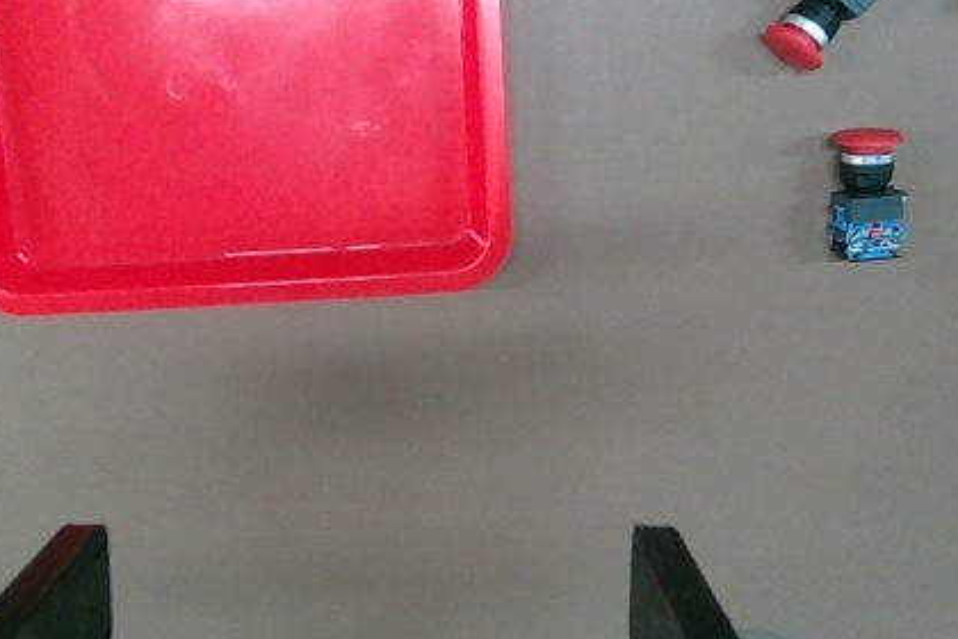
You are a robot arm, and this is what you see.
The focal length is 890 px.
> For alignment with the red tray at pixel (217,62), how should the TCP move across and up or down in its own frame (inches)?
Left 4.6 inches, up 4.7 inches.
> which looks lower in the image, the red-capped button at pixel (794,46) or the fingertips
The fingertips.
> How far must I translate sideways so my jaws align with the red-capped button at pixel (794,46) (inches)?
Right 8.7 inches.
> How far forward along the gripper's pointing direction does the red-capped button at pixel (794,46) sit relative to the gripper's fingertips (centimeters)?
35.8 centimeters.
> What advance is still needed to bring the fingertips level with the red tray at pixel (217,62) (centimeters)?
38.0 centimeters.
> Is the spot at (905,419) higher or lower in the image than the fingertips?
Higher.
